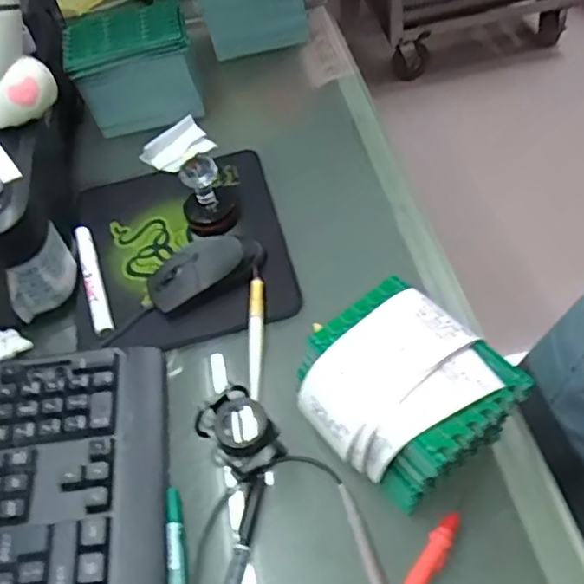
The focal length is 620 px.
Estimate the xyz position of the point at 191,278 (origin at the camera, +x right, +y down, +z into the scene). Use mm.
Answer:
(-90, -12, 558)

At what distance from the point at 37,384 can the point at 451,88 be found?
5.690ft

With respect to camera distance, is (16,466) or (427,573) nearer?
(427,573)

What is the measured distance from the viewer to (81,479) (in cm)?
45.0

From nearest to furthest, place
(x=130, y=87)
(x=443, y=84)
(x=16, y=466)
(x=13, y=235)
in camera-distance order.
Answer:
(x=16, y=466), (x=13, y=235), (x=130, y=87), (x=443, y=84)

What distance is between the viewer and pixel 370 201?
2.151 feet

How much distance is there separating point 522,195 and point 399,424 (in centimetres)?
184.2

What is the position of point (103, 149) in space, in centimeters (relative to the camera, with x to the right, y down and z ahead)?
(-22.8, -17.3, 75.1)

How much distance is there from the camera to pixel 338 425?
42.6 cm

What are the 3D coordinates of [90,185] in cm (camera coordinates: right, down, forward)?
(-22.9, -12.1, 70.6)

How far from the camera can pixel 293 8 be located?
0.82 meters

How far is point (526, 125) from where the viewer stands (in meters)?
2.01

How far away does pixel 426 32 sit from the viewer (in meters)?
1.81

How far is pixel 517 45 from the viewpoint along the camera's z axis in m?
2.10

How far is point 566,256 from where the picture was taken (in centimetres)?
210.3

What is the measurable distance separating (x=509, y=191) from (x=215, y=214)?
1.64m

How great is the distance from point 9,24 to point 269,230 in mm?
296

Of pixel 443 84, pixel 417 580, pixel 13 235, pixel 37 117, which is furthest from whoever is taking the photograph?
pixel 443 84

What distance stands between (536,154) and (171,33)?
5.474 ft

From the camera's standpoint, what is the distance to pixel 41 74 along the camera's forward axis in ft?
1.84

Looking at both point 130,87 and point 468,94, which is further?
point 468,94

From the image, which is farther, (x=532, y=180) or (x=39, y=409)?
(x=532, y=180)

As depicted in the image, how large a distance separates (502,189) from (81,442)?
6.011 feet
